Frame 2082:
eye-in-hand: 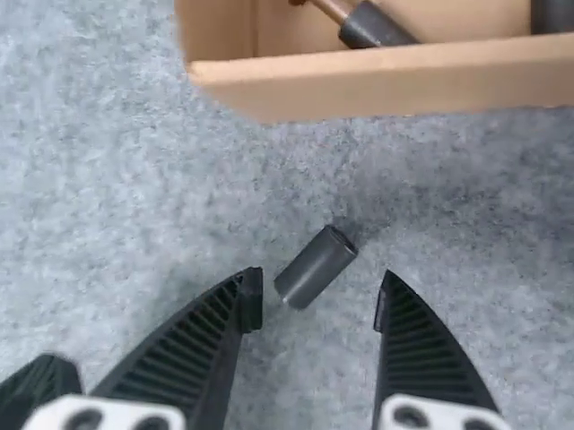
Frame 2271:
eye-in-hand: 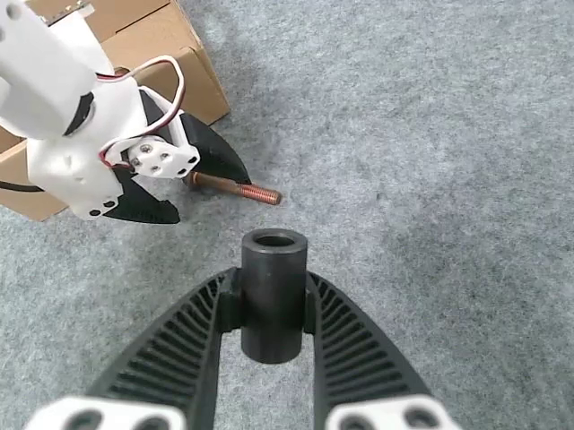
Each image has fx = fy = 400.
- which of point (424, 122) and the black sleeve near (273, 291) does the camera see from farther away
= point (424, 122)
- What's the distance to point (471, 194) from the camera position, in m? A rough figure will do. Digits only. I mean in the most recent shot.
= 0.25
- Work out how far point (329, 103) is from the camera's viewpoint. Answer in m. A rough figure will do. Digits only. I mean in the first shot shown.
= 0.14
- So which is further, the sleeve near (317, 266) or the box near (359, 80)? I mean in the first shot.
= sleeve
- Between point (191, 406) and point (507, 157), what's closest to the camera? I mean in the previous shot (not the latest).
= point (191, 406)
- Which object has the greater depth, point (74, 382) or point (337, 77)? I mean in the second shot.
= point (337, 77)
